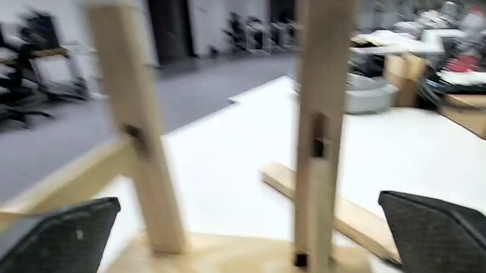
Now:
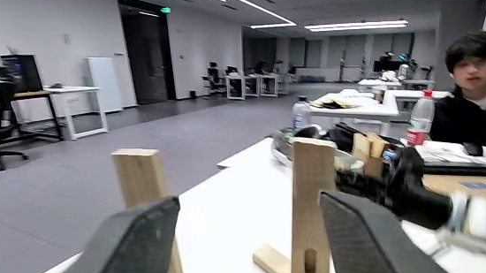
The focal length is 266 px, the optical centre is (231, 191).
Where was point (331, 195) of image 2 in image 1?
on the gripper
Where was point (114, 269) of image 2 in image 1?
on the gripper
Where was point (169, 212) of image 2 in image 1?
on the gripper
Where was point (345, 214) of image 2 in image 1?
on the gripper
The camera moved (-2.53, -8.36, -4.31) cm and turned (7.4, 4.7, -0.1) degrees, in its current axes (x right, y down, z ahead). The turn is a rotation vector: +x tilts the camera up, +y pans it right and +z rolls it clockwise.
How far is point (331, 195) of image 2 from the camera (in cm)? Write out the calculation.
Same point in image 1: it moves with the camera, so can't triangulate
Depth by eye ~ 8.8 cm
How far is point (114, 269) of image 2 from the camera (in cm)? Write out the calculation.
Same point in image 1: it moves with the camera, so can't triangulate
Depth by eye ~ 6.0 cm
